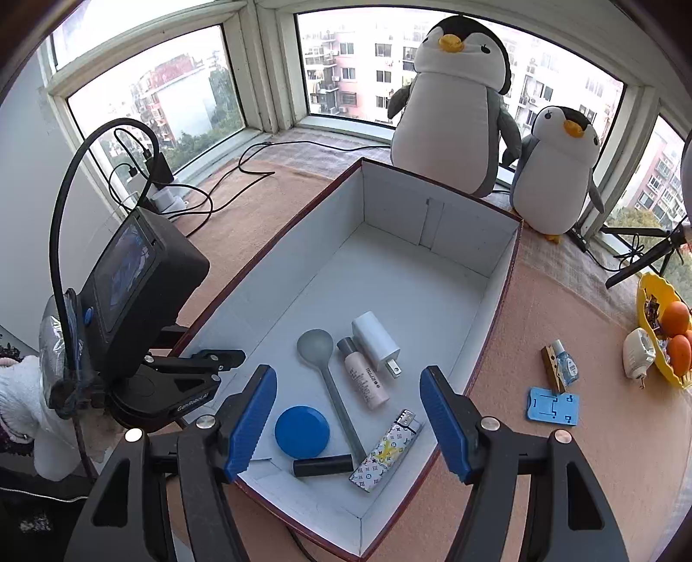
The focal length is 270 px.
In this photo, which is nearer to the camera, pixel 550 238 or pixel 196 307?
pixel 196 307

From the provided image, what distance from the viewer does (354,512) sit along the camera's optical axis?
0.601 ft

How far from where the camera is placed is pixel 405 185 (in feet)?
0.882

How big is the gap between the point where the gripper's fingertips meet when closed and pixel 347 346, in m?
0.123

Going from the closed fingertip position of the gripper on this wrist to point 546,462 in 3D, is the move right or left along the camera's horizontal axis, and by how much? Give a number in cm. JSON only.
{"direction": "right", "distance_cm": 6.2}

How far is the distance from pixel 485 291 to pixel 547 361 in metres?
0.116

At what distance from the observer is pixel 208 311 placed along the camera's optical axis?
0.184 meters

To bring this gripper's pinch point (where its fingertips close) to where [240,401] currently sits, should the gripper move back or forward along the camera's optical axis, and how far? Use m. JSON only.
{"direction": "back", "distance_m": 0.044}

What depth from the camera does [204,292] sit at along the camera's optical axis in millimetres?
313

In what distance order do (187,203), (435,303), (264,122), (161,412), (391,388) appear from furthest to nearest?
(264,122), (187,203), (435,303), (391,388), (161,412)

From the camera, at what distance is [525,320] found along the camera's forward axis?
271mm

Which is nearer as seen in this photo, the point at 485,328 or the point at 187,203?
the point at 485,328

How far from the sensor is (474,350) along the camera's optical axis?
0.607ft

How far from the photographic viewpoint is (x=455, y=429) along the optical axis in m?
0.073

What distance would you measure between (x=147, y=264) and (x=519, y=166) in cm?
45.3

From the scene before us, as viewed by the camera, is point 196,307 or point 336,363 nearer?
point 336,363

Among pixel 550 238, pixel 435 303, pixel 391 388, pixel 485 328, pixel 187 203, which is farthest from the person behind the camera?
pixel 187 203

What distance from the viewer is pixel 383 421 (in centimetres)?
22.7

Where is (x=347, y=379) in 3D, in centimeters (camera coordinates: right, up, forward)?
(0.0, -7.7, 25.0)

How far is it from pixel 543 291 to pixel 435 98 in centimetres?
30.2

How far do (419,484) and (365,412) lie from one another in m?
0.119

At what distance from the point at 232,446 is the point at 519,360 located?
290mm

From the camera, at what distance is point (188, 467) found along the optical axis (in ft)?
0.171

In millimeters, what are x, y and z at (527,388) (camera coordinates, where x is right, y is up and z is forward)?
(195, -96, 229)

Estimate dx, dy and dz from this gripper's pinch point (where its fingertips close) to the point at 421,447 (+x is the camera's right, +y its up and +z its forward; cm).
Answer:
(5.4, -7.2, 4.2)

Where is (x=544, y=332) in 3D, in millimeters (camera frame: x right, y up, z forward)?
(241, -39, 260)

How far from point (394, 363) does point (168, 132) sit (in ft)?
1.950
